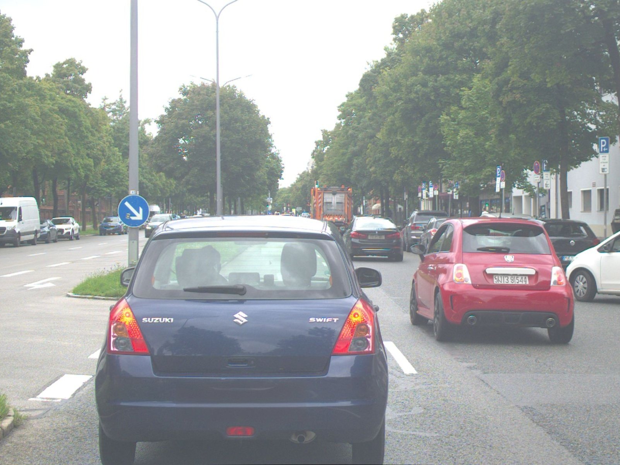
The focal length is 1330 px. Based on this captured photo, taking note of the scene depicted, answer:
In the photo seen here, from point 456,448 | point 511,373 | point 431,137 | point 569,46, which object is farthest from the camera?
point 431,137

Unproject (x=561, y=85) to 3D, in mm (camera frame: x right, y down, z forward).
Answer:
(6589, -3817, 34734)

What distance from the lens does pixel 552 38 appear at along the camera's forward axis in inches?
1248

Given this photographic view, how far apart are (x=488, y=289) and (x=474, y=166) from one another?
126 feet

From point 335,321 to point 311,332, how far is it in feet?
0.50

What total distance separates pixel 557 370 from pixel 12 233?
57499mm

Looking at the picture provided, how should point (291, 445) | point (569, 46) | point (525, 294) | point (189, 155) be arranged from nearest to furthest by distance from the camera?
point (291, 445) → point (525, 294) → point (569, 46) → point (189, 155)

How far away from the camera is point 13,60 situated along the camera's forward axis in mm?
69774

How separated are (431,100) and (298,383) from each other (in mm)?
51221

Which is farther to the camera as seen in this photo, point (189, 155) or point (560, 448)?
point (189, 155)

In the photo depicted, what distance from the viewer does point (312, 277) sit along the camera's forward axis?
7325 millimetres

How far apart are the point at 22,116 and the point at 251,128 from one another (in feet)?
41.0

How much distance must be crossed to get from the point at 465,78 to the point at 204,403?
1986 inches

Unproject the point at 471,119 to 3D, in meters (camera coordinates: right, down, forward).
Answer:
(6.41, -4.45, 52.60)

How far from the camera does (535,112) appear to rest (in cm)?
3805

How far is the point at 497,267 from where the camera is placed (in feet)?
48.6

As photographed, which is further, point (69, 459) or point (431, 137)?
point (431, 137)

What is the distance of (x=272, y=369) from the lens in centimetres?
711

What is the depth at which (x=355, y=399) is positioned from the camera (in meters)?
7.14

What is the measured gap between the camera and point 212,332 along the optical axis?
23.5 ft

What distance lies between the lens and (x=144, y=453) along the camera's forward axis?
7.55m

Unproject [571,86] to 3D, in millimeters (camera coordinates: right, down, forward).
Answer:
(7602, -4198, 38539)

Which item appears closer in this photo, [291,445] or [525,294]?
[291,445]
